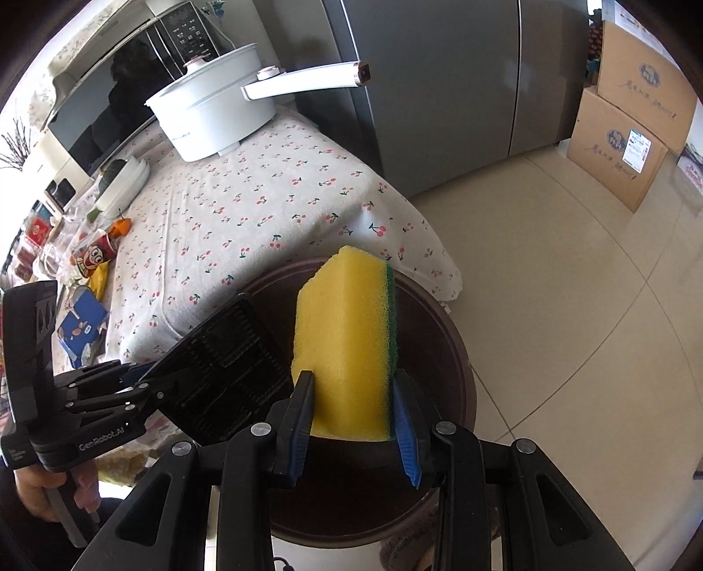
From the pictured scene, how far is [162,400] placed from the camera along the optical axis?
140mm

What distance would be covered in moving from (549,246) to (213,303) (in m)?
0.66

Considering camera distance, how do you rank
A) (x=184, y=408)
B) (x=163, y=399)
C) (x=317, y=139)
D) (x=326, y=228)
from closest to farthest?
(x=163, y=399) → (x=184, y=408) → (x=326, y=228) → (x=317, y=139)

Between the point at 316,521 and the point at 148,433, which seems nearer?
the point at 316,521

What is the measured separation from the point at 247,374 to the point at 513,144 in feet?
2.65

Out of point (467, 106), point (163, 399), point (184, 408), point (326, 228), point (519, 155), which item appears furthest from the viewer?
point (519, 155)

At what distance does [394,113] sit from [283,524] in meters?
0.57

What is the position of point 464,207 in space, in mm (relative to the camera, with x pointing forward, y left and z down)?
(577, -265, -242)

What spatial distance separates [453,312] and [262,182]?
1.281ft

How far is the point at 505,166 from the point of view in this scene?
614 millimetres

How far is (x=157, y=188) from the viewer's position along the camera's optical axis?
403 millimetres

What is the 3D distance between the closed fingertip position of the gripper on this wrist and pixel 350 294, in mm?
44

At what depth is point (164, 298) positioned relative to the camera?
23.3 cm

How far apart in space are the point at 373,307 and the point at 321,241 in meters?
0.15

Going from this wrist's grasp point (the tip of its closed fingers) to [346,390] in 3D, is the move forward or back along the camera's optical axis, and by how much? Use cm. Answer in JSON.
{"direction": "back", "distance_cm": 2.6}

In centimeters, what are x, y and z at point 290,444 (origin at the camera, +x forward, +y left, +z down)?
(7.1, 1.8, 3.9)

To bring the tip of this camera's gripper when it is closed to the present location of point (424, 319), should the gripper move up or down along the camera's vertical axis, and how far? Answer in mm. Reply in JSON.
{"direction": "up", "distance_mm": 27}

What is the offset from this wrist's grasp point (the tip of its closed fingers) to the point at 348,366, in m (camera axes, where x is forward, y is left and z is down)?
(-0.023, 0.003, -0.013)

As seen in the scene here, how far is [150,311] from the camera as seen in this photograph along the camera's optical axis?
0.23 m

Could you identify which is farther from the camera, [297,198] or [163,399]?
[297,198]

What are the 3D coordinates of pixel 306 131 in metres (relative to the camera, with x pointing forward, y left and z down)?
(0.350, 0.073, -0.277)

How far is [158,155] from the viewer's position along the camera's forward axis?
0.48 metres

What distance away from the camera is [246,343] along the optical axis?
20.1 cm

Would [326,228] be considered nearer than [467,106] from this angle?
Yes

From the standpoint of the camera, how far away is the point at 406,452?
76 mm

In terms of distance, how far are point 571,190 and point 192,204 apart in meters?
0.92

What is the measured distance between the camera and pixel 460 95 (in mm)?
377
